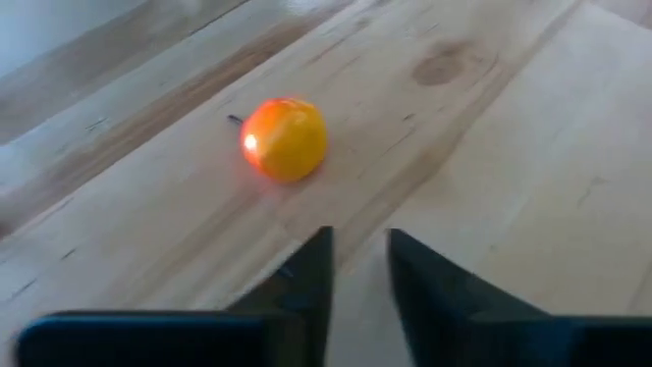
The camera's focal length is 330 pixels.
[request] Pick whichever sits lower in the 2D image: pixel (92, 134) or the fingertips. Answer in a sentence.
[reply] In the 2D image, the fingertips appear lower than pixel (92, 134).
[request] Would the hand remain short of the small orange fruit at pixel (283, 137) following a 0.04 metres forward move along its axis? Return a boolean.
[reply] false
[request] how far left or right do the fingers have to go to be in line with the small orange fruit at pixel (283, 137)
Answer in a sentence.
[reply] Taken left-right from the claw, the small orange fruit at pixel (283, 137) is located 0.027 metres left.
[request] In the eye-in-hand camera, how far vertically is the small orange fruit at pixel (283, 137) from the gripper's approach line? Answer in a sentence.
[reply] In gripper coordinates, the vertical delta from the gripper's pointing axis to the small orange fruit at pixel (283, 137) is 0.031 metres up.
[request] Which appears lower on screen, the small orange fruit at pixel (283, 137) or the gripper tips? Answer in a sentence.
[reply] In the image, the gripper tips appear lower than the small orange fruit at pixel (283, 137).
